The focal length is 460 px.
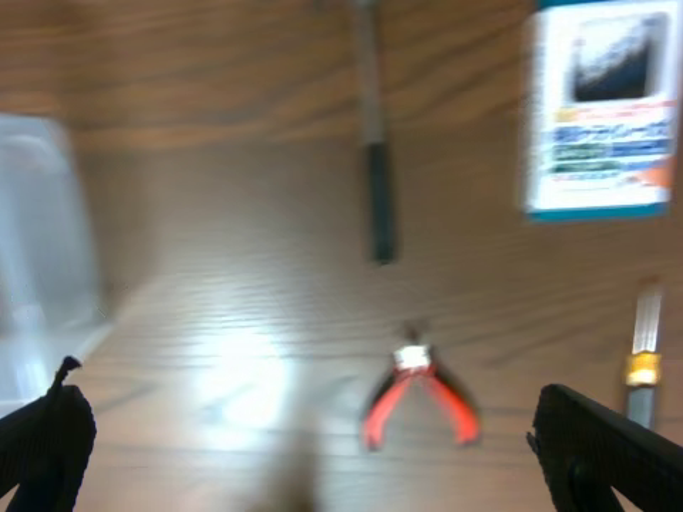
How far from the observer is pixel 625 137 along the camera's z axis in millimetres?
282

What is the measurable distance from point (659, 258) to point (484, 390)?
0.150 m

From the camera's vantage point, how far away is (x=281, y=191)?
316mm

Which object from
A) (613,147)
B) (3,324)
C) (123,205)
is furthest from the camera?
(3,324)

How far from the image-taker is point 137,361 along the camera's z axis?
1.167 feet

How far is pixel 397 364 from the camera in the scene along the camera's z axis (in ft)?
1.153

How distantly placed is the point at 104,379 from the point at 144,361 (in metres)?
0.040

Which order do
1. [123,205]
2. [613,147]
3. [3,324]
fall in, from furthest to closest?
[3,324], [123,205], [613,147]

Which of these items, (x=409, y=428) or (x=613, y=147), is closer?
(x=613, y=147)

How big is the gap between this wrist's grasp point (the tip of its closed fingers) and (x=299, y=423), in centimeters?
29.2

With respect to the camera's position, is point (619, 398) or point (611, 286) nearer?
point (611, 286)

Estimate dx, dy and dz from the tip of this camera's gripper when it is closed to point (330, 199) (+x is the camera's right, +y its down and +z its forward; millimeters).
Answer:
(-1, -73, 223)

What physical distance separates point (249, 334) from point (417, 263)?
13.5cm

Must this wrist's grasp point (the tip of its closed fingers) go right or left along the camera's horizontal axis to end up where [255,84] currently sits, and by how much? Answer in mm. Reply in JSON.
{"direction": "left", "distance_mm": 49}

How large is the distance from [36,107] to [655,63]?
388 mm

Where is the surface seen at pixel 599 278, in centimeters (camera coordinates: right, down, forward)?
(17.7, 1.5, 33.0)

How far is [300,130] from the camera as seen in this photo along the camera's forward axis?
0.304 meters

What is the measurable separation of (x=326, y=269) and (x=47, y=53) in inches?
9.37

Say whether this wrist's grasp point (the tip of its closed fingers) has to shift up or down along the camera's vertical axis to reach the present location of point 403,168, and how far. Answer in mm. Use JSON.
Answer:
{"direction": "up", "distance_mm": 93}

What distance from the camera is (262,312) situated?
342 mm

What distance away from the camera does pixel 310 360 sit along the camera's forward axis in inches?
13.87

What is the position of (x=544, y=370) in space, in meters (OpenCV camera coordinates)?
(0.149, 0.085, 0.351)

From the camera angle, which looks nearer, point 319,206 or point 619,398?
point 319,206

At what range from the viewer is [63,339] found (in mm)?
351

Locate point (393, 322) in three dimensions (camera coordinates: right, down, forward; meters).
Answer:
(0.037, 0.048, 0.342)

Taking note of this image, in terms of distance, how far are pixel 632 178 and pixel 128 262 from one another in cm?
34.0

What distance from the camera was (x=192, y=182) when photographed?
1.033 feet
